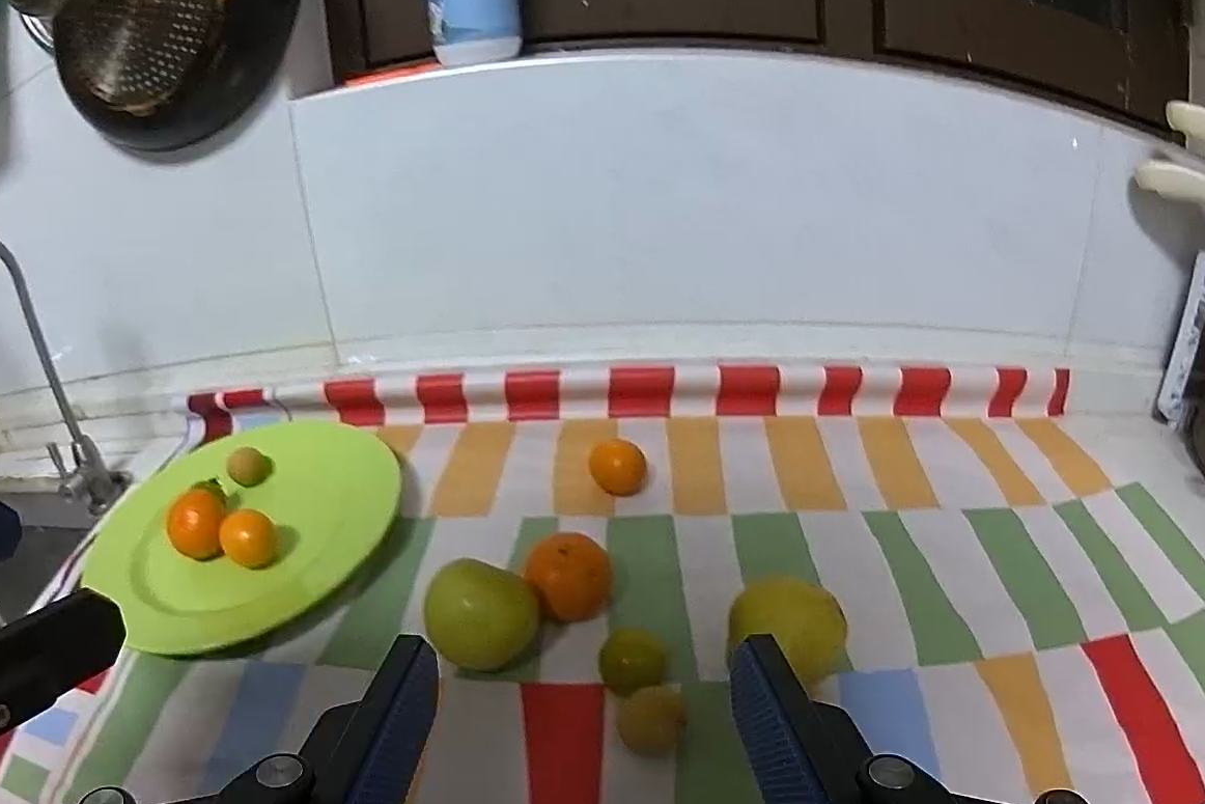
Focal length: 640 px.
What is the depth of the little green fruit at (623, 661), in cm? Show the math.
Physical size ≈ 2.8 cm
Opposite edges: (599, 671), (663, 647)
Size in the image = √((663 − 599)² + (671 − 647)²) = 68 px
Depth = focal length × physical size ÷ size in the image = 640 × 2.8 ÷ 68 = 26.4 cm
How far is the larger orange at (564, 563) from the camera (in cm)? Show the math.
Physical size ≈ 4.3 cm
Opposite edges: (547, 535), (595, 616)
Size in the image = √((595 − 547)² + (616 − 535)²) = 94 px
Depth = focal length × physical size ÷ size in the image = 640 × 4.3 ÷ 94 = 29.3 cm
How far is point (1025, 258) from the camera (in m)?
0.377
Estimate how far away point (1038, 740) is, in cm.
20.8
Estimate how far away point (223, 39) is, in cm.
28.3
